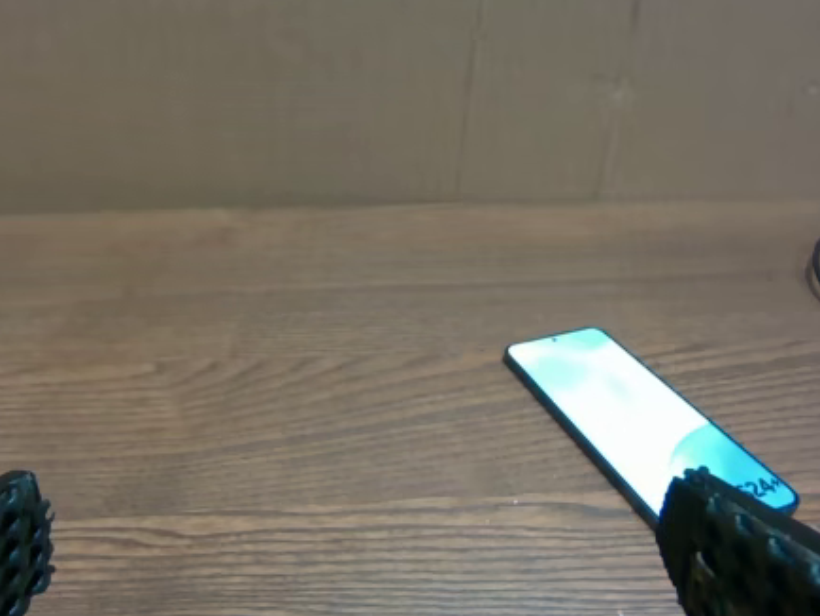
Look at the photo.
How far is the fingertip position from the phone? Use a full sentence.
The distance separating the phone from the fingertips is 29.3 cm.
